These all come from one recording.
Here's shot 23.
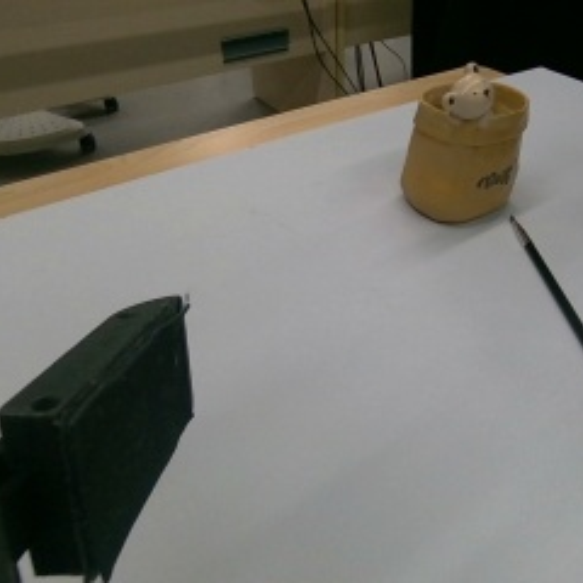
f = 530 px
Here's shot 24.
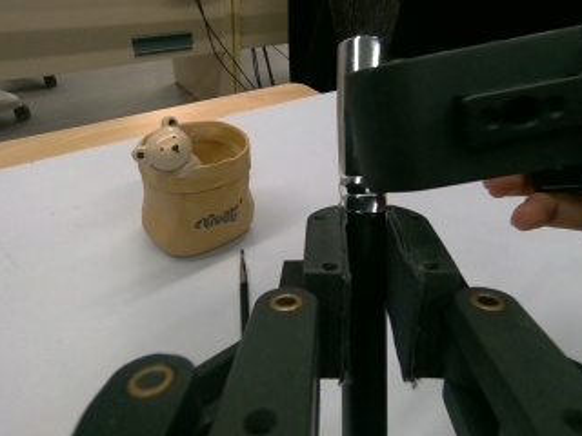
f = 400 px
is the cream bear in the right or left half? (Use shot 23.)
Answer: right
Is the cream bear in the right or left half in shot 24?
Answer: left
